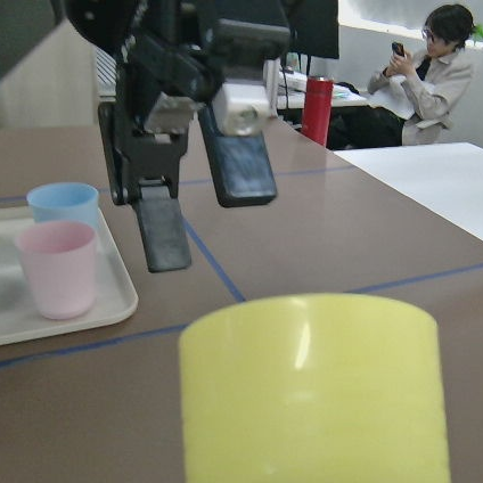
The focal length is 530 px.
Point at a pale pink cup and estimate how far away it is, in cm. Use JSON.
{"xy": [60, 255], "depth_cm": 49.0}
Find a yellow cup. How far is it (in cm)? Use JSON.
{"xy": [313, 401], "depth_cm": 10.1}
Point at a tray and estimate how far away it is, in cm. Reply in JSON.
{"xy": [13, 321], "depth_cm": 52.7}
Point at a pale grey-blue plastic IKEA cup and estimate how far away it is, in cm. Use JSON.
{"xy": [58, 199], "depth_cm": 62.1}
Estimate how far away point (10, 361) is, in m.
0.48
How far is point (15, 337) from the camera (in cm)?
49.6
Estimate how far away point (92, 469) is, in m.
0.39
